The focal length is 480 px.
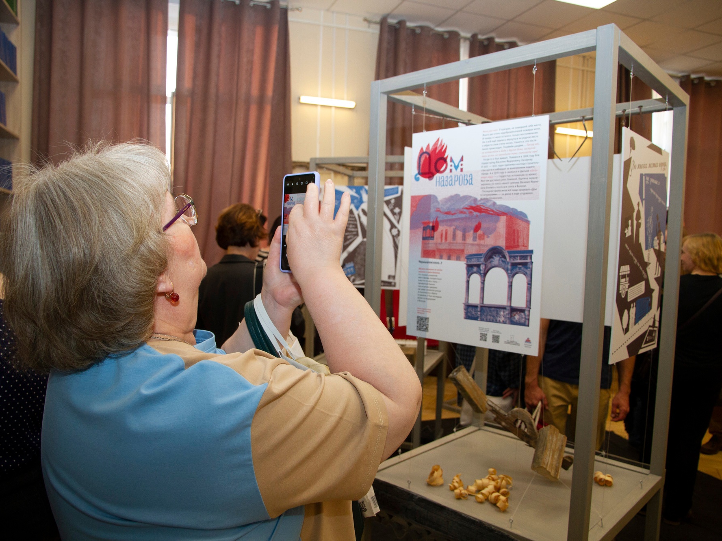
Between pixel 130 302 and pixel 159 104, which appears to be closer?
pixel 130 302

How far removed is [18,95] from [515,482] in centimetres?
427

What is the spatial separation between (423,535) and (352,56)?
15.7ft

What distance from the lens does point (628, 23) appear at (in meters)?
4.82

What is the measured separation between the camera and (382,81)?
65.0 inches

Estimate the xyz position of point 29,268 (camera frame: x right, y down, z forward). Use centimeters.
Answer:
(-43, 0, 61)

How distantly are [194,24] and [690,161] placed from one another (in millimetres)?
6206

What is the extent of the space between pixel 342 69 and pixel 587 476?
476cm

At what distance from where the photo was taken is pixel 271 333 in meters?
0.90

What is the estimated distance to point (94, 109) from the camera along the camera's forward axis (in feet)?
13.3

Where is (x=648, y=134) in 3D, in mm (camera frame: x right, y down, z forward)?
(3311, -1573, 5602)

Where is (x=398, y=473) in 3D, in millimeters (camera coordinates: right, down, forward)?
(120, 657, 1548)

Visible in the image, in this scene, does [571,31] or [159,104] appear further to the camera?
[571,31]

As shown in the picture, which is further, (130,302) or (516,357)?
(516,357)

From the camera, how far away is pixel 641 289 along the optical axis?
1.57 metres

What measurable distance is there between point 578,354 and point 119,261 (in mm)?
2162

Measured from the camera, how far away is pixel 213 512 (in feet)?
1.92

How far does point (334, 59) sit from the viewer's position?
5.03 metres

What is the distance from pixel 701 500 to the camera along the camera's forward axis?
2869 mm

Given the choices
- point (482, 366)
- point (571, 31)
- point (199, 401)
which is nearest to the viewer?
point (199, 401)

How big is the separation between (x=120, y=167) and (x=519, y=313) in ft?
3.68

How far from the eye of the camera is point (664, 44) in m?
5.28

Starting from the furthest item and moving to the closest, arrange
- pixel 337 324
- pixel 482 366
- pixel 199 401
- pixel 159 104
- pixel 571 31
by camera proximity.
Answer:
pixel 571 31 → pixel 159 104 → pixel 482 366 → pixel 337 324 → pixel 199 401
